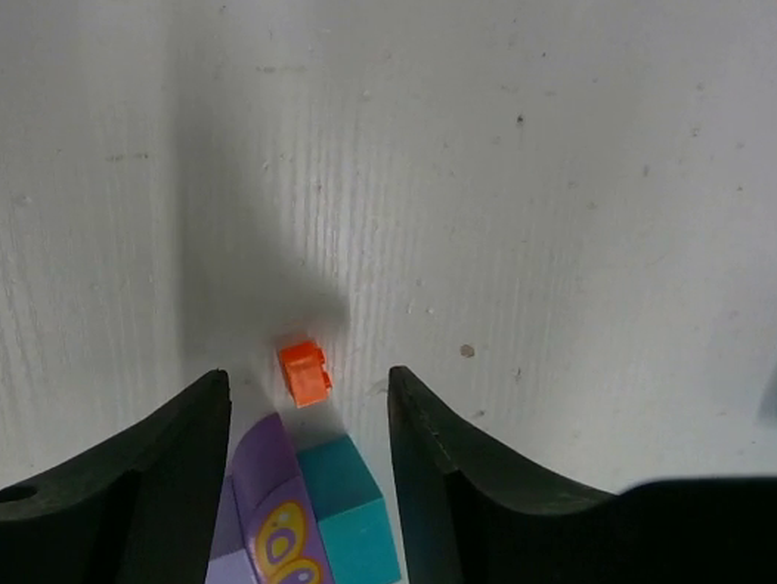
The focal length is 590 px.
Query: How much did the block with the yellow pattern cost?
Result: The photo can't show its price
Query: how far the tiny orange-red brick located at (305,371) from gripper fingers
Result: The tiny orange-red brick located at (305,371) is 0.6in away.
Query: fingers to the teal brick located at (349,516) how far
Result: 1.5in.
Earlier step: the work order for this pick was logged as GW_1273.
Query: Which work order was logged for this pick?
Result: GW_1273
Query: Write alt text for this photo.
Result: Two black gripper fingers reach over a pale, scuffed surface with a tiny orange brick and purple and teal blocks.
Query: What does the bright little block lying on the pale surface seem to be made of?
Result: Plastic, by the look of it
